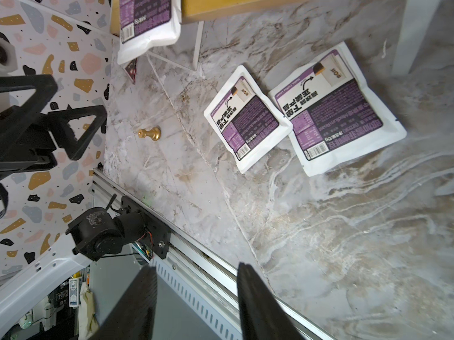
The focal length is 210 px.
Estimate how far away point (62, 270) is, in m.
0.369
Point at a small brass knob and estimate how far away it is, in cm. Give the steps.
Pixel: (153, 133)
Edges: (138, 136), (160, 132)
Span in pixels = sqrt((160 - 138)^2 + (136 - 132)^2) = 22 px
True span ≈ 4.9 cm
Distance from the camera = focal length * true span / span in pixels = 210 * 4.9 / 22 = 46.8 cm
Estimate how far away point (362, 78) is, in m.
0.209
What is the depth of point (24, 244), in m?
0.614
